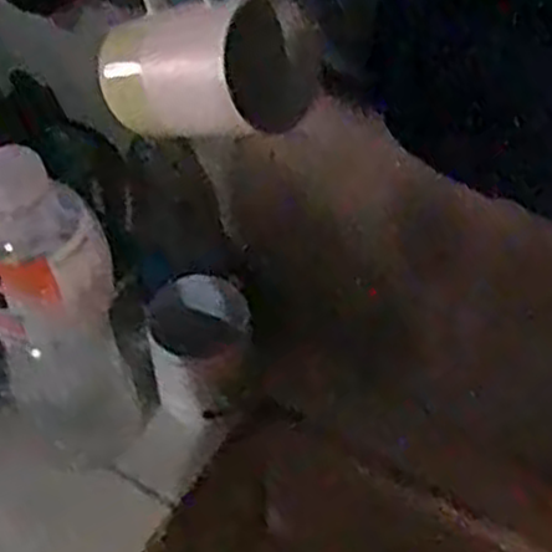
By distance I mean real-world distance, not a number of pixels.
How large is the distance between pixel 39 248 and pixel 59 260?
0.59 inches

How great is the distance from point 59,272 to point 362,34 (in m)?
0.25

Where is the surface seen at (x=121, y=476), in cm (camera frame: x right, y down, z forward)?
(-12.5, 16.1, 79.5)

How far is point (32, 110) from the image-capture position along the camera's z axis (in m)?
0.80

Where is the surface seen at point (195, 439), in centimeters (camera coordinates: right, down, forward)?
(-6.5, 13.1, 79.1)

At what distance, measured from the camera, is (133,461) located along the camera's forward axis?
795mm

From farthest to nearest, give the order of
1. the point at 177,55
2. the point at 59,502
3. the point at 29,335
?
the point at 59,502, the point at 29,335, the point at 177,55

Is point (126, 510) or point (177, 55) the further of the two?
point (126, 510)

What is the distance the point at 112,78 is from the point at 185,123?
2.04 inches

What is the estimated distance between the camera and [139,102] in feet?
1.93

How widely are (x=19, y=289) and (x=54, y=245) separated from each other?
0.04 m

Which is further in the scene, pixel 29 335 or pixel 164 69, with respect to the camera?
pixel 29 335

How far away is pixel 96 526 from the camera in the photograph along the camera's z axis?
781 millimetres

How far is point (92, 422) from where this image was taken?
0.80 meters

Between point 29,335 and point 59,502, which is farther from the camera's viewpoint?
point 59,502

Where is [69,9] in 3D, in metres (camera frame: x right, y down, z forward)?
(-0.154, -0.198, 0.702)

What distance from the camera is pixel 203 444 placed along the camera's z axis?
78.9 centimetres

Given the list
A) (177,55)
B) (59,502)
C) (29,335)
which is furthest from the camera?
(59,502)

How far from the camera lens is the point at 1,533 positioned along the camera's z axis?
774 mm

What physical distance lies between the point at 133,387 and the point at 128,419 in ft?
0.11

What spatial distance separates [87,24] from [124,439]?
33.4 cm

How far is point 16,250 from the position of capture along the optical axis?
0.62 m

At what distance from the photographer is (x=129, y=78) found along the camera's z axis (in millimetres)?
574
